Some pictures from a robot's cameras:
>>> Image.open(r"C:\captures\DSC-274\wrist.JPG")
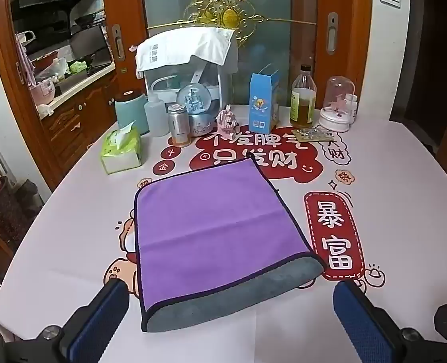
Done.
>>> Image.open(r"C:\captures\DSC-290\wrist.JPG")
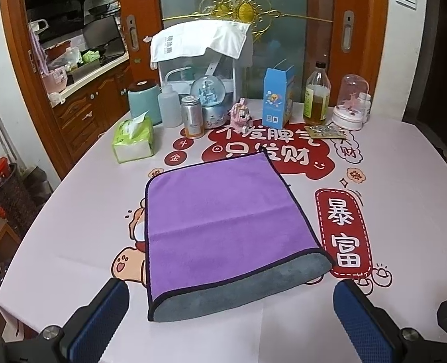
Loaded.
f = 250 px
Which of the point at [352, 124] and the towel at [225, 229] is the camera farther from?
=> the point at [352, 124]
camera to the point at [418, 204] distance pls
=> around 44.6 cm
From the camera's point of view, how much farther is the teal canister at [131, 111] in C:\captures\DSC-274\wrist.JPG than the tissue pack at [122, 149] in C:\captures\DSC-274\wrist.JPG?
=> around 10.3 cm
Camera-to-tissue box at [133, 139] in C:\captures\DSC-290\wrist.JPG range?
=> around 58.4 cm
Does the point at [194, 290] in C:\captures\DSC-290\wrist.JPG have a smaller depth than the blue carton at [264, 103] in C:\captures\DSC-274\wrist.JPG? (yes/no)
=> yes
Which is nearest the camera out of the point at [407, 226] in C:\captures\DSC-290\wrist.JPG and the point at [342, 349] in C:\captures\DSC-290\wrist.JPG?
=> the point at [342, 349] in C:\captures\DSC-290\wrist.JPG
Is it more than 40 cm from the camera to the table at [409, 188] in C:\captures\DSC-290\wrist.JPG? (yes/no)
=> yes
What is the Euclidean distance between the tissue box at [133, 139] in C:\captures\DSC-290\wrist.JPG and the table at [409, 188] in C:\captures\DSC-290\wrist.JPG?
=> around 70.6 cm
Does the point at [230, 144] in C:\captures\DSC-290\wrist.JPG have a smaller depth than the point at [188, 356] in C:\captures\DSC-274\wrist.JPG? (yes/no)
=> no
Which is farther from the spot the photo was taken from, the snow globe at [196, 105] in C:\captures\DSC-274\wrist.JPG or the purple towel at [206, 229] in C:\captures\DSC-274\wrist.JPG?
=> the snow globe
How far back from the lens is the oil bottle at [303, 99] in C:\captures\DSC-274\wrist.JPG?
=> around 66.2 cm
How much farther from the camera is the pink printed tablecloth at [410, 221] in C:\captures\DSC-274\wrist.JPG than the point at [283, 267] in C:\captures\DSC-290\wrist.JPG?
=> 7.4 cm
